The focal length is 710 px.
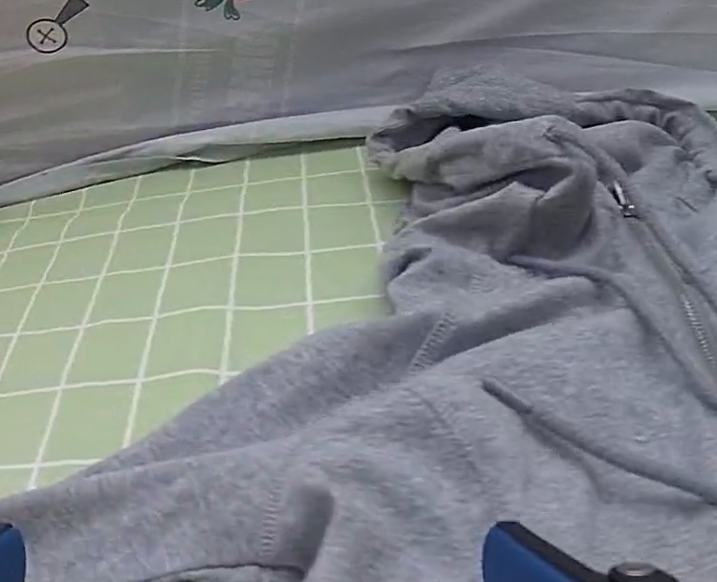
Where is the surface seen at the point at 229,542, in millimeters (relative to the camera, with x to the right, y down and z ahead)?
(-39, 78, 208)

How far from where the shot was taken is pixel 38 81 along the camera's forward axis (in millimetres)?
446

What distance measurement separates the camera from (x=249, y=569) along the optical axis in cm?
20.4

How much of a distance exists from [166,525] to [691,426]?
182 millimetres

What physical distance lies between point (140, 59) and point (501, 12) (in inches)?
10.13

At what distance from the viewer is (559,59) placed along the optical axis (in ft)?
1.652

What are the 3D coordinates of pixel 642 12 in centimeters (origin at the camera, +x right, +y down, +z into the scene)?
(22.2, -21.4, 48.7)

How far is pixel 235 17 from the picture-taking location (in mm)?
455

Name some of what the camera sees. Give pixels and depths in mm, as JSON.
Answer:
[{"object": "green checked sheet", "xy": [93, 301], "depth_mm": 359}, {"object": "grey zip hoodie", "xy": [580, 377], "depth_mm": 241}]

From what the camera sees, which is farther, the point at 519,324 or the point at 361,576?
the point at 519,324

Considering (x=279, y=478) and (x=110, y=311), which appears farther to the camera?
(x=110, y=311)

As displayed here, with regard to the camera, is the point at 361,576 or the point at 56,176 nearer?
the point at 361,576

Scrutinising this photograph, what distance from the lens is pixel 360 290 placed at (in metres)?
0.349

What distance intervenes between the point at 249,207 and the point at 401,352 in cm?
18.8

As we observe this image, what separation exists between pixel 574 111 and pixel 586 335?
23.3 cm

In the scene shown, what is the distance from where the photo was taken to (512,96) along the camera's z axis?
43.7 cm

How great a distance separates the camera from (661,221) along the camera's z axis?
0.311 m

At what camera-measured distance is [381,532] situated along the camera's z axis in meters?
0.200
